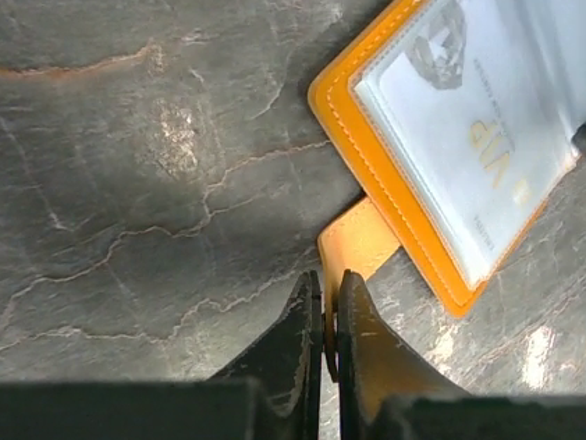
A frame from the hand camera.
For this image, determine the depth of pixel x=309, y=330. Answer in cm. 10.2
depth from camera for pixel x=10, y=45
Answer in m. 0.106
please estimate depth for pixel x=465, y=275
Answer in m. 0.183
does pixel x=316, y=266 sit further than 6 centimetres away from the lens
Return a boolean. true
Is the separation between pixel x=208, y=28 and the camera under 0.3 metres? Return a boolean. true
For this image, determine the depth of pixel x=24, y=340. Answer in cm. 12.4
